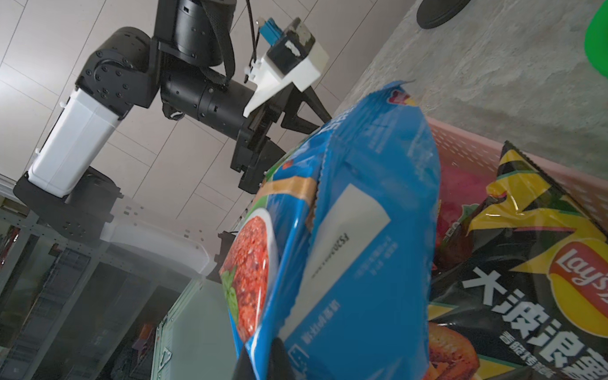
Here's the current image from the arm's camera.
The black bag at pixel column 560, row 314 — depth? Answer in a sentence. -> From the viewpoint of this photo, the black bag at pixel column 560, row 314 is 8.7 in away.
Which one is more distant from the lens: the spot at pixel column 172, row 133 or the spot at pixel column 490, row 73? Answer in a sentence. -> Depth comparison of the spot at pixel column 172, row 133 and the spot at pixel column 490, row 73: the farther is the spot at pixel column 172, row 133.
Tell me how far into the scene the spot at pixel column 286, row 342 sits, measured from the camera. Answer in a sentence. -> Measured from the camera, the spot at pixel column 286, row 342 is 3.3 in away.
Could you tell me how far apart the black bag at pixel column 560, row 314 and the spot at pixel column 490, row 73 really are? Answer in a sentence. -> Measured point to point, the black bag at pixel column 560, row 314 and the spot at pixel column 490, row 73 are 14.3 in apart.
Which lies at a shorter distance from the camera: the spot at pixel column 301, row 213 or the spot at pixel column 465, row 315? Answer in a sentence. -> The spot at pixel column 301, row 213 and the spot at pixel column 465, row 315 differ in depth, and the closer of them is the spot at pixel column 301, row 213.
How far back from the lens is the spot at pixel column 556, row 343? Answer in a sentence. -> The spot at pixel column 556, row 343 is at a depth of 8.7 in.
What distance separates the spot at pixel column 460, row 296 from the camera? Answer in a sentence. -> Along the camera's viewing axis, the spot at pixel column 460, row 296 is 9.7 in out.
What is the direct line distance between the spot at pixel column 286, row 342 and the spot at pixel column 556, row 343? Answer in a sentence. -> From the spot at pixel column 286, row 342 to the spot at pixel column 556, row 343 it is 8.7 in.
